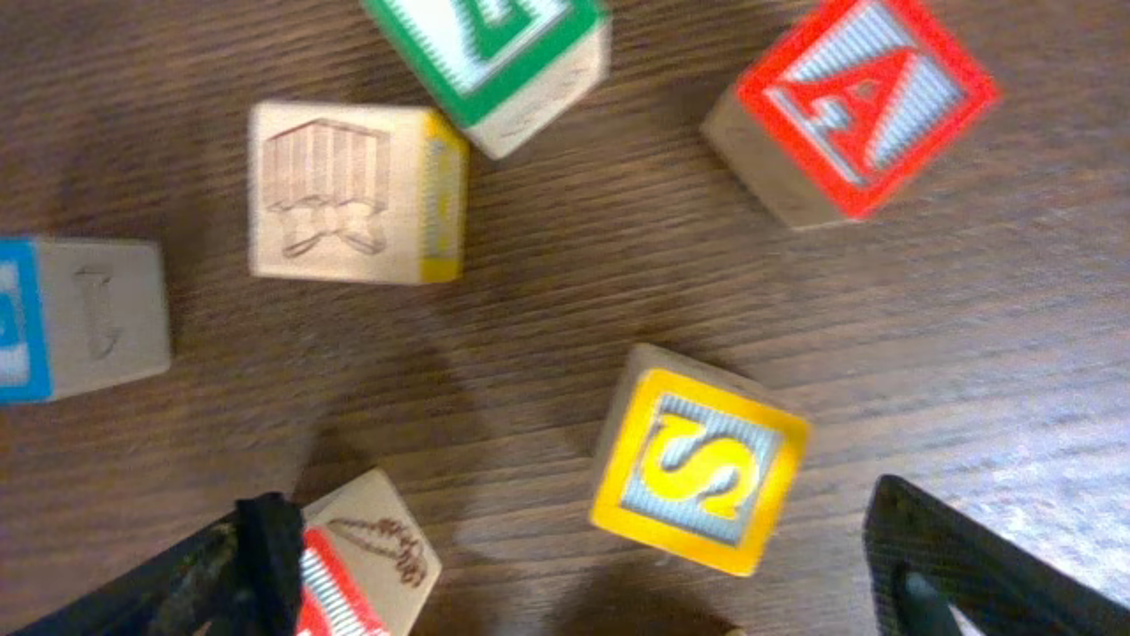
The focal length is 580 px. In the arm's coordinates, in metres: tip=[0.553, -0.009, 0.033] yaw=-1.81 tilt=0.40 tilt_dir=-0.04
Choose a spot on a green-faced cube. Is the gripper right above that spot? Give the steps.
Green-faced cube: pixel (507, 55)
Where the gripper would land: (575, 454)
Offset right in the image ≈ -0.009 m
Offset up in the image ≈ 0.077 m
Image right, in the arm's axes = (cos(yaw), sin(yaw)) = (cos(-1.81), sin(-1.81)) = (-0.237, -0.972)
Image up, in the arm's axes = (-sin(yaw), cos(yaw)) = (0.972, -0.237)
Move = offset right * image right + offset up * image up = -0.009 * (-0.237, -0.972) + 0.077 * (0.972, -0.237) = (0.077, -0.010) m
Target = tip + move = (0.553, -0.009) + (0.077, -0.010) = (0.630, -0.019) m
Length of the move = sqrt(0.077^2 + (-0.010)^2) = 0.078 m
Lined up (within 0.02 m)? 0.078 >= 0.02, so no
